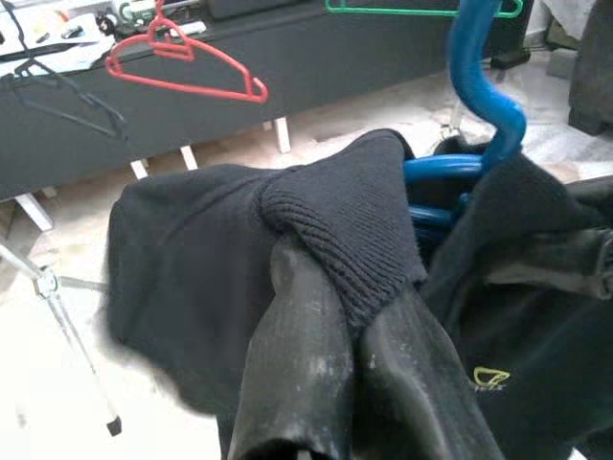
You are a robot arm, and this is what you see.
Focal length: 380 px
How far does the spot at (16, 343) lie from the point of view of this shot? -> about 95.0 cm
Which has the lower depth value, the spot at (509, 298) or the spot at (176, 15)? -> the spot at (509, 298)
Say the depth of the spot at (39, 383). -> about 87.7 cm
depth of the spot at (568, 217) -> about 10.6 cm
